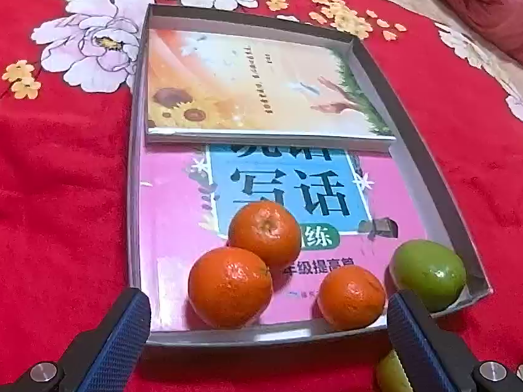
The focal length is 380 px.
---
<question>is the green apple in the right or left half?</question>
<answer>Right</answer>
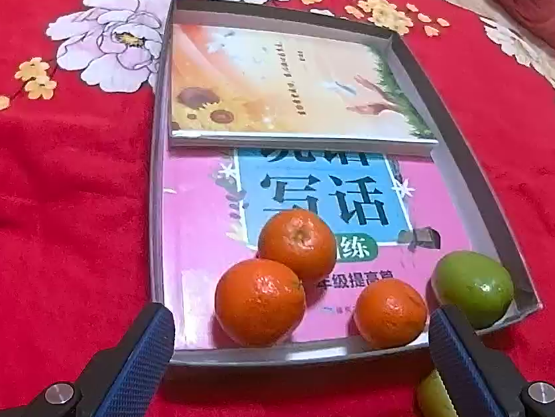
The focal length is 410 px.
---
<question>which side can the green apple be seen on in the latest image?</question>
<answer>Right</answer>
